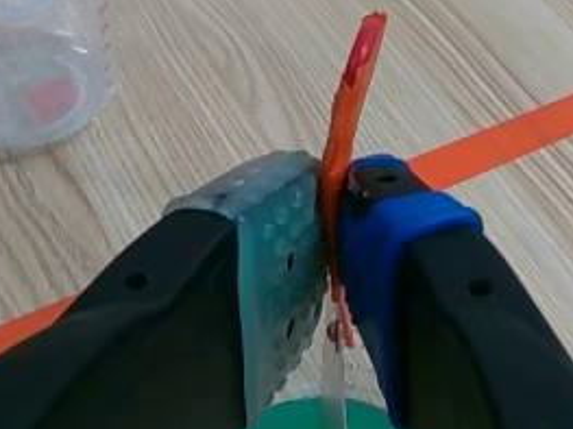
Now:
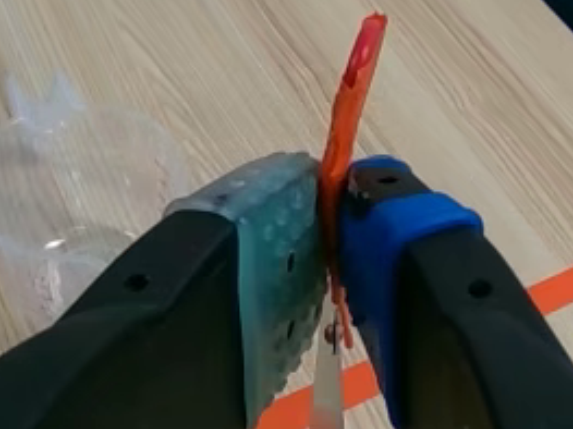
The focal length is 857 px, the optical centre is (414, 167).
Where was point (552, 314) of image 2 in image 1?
out of view
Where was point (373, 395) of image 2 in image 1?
hidden
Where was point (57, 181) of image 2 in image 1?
out of view
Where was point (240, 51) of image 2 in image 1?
out of view
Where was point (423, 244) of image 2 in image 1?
on the gripper
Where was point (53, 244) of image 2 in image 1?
out of view
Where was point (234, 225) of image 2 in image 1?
on the gripper
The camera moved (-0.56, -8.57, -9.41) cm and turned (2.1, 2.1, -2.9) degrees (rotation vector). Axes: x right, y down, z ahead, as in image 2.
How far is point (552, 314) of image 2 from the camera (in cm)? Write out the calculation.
Match in image 1: out of view, so can't triangulate
Depth ≈ 48.8 cm
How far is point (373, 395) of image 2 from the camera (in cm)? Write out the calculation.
Match in image 1: hidden, so can't triangulate
Depth ≈ 42.4 cm
